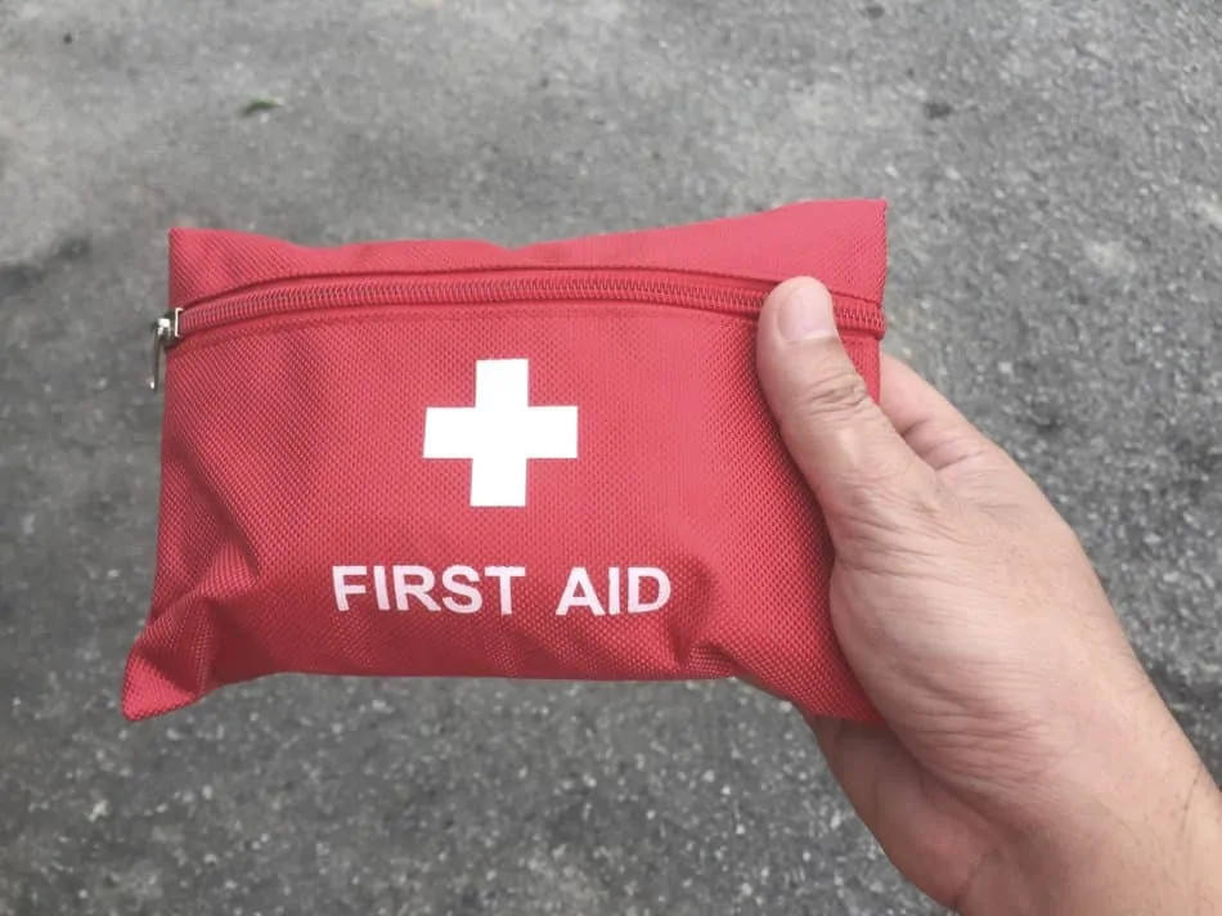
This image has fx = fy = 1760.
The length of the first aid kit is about 17.4 cm.
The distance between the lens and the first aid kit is 42.0 cm.
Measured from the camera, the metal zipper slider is 45.3 cm away.
